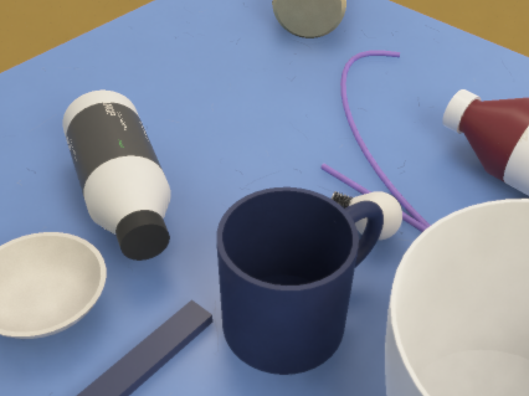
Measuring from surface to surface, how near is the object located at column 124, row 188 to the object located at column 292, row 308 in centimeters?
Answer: around 4.6 cm
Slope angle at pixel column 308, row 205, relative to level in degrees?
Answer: around 90°
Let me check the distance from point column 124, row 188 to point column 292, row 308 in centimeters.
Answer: around 14.1 cm
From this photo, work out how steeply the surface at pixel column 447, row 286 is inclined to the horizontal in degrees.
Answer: around 80°
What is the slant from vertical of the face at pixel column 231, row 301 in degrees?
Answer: around 0°
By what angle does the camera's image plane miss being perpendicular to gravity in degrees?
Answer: around 47°
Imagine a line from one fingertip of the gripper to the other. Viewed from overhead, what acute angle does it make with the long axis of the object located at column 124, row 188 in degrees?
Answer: around 68°
